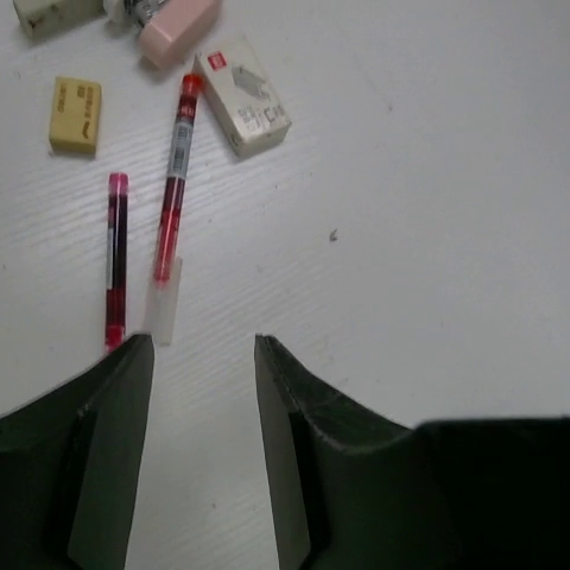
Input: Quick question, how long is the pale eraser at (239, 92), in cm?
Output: Around 5.7 centimetres, longest side.
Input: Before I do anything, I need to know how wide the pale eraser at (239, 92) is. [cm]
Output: About 3.3 centimetres.
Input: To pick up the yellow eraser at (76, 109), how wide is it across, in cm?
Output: Around 2.2 centimetres across.
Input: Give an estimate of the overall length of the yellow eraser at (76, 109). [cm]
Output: Approximately 3.5 centimetres.
